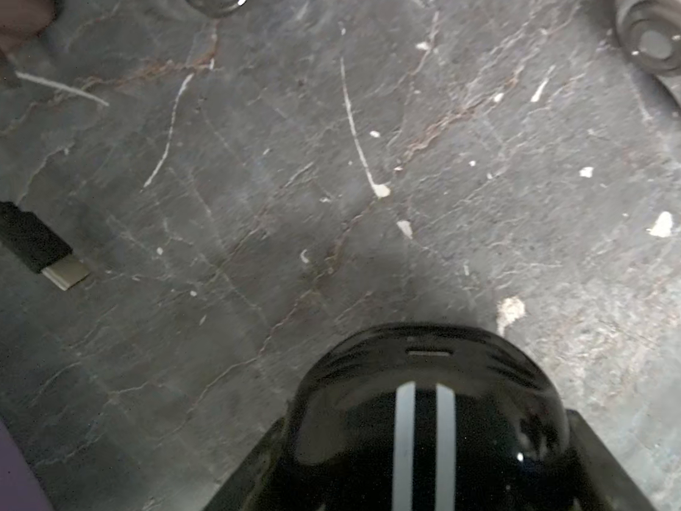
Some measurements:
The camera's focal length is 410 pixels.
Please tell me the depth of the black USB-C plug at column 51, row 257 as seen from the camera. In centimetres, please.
Approximately 12.2 centimetres.
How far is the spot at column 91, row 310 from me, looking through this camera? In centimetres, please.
It's about 13.4 centimetres away.
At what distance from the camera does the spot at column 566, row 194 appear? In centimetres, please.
Close to 10.6 centimetres.
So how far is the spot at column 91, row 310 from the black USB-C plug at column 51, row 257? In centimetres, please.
Best guess: 1.8 centimetres.
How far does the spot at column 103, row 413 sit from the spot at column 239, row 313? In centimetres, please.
I get 4.7 centimetres.
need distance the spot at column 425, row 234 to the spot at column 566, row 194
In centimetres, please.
~4.2 centimetres
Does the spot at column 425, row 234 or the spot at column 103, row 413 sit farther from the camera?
I'd go with the spot at column 103, row 413.
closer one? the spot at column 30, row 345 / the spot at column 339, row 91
The spot at column 339, row 91 is closest.
